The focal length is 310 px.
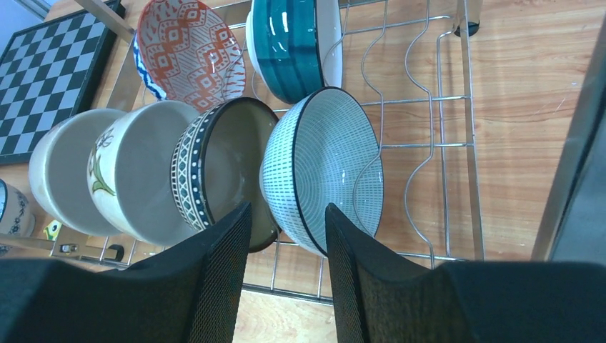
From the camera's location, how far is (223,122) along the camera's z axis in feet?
0.73

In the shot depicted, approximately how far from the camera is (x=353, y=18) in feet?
1.20

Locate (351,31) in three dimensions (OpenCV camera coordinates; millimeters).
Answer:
(60, -163, 359)

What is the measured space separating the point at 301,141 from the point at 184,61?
201mm

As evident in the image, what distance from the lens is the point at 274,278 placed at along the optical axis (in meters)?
0.28

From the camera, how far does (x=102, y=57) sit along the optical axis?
1.669 ft

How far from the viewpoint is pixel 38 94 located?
0.52 metres

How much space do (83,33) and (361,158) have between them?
58.4cm

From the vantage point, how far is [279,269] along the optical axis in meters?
0.28

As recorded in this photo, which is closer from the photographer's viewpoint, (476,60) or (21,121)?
(476,60)

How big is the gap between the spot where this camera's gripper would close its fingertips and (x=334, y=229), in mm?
42

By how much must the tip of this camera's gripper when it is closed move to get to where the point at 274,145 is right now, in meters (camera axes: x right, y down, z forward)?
(-0.009, -0.033, 0.021)

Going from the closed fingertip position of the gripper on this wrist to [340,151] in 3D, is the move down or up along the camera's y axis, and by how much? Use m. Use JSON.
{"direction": "up", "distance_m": 0.033}

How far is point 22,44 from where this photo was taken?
616 millimetres

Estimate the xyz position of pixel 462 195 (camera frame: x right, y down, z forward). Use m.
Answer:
(0.134, 0.021, 0.252)

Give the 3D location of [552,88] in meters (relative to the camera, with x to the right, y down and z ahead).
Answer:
(0.215, -0.069, 0.259)

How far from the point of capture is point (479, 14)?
0.30 meters

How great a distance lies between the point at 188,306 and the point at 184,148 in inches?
5.39

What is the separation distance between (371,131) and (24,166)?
0.56 meters

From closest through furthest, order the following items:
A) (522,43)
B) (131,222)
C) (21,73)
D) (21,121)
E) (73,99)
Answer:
1. (131,222)
2. (522,43)
3. (73,99)
4. (21,121)
5. (21,73)

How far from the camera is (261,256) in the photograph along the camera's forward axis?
29.4cm

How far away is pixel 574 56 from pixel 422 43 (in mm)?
127

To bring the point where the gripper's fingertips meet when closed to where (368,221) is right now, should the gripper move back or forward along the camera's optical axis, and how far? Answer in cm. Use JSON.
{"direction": "forward", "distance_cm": 7.9}

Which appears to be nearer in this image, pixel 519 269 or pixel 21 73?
pixel 519 269

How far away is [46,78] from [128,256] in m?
0.40

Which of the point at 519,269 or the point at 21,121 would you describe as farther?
the point at 21,121

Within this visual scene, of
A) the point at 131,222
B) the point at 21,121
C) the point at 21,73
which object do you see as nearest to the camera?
the point at 131,222
